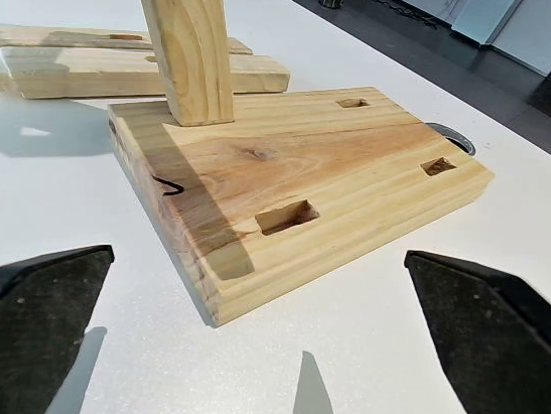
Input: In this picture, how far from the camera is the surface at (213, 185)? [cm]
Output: It's about 14.7 centimeters away.
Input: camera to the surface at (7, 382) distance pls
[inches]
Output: Depth: 2.1 inches.
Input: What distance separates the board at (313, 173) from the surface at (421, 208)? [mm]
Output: They're about 70 millimeters apart.
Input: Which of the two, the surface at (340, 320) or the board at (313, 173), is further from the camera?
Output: The more distant is the board at (313, 173).
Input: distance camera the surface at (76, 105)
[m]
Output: It's roughly 0.201 meters from the lens.
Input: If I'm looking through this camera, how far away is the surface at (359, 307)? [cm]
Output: It's about 15.2 centimeters away.
